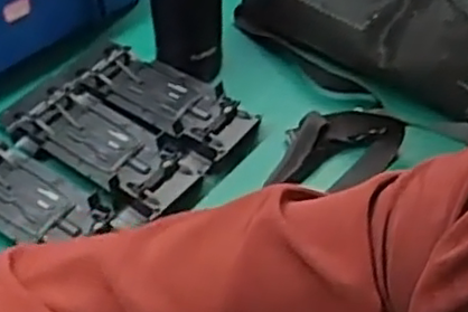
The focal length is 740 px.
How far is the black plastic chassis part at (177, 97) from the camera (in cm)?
67.7
